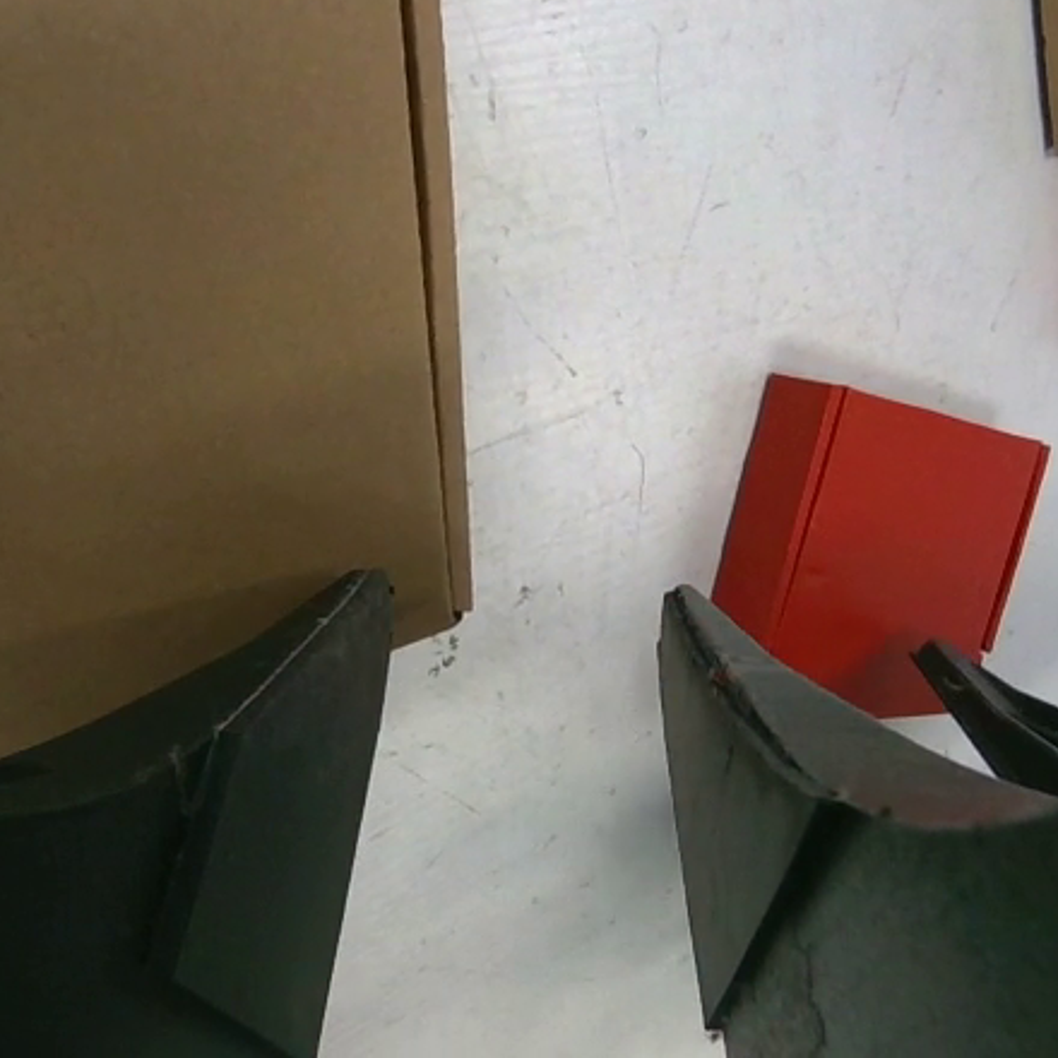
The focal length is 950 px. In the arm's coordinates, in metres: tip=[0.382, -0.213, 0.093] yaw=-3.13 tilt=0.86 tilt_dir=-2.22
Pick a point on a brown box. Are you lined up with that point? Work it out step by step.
Brown box: pixel (128, 373)
Spot straight below the gripper: (465, 570)
Error right in the image ≈ -0.052 m
Error up in the image ≈ 0.038 m
Image right, in the arm's axes = (cos(yaw), sin(yaw)) = (cos(-3.13), sin(-3.13)) = (-1.000, -0.012)
Image up, in the arm's axes = (-sin(yaw), cos(yaw)) = (0.012, -1.000)
Move = error right * image right + error up * image up = -0.052 * (-1.000, -0.012) + 0.038 * (0.012, -1.000) = (0.052, -0.037) m
Target = tip + move = (0.382, -0.213) + (0.052, -0.037) = (0.434, -0.250) m
Distance to move = sqrt(0.052^2 + (-0.037)^2) = 0.064 m
Lined up (within 0.02 m)? 0.064 >= 0.02, so no
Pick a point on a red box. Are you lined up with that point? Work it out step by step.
Red box: pixel (881, 510)
Spot straight below the gripper: (465, 570)
Error right in the image ≈ 0.169 m
Error up in the image ≈ -0.023 m (measured parallel to the ground, though from here the point appears above the landing spot)
Image right, in the arm's axes = (cos(yaw), sin(yaw)) = (cos(-3.13), sin(-3.13)) = (-1.000, -0.012)
Image up, in the arm's axes = (-sin(yaw), cos(yaw)) = (0.012, -1.000)
Move = error right * image right + error up * image up = 0.169 * (-1.000, -0.012) + (-0.023) * (0.012, -1.000) = (-0.169, 0.021) m
Target = tip + move = (0.382, -0.213) + (-0.169, 0.021) = (0.213, -0.192) m
Distance to move = sqrt((-0.169)^2 + 0.021^2) = 0.170 m
Lined up (within 0.02 m)? 0.170 >= 0.02, so no
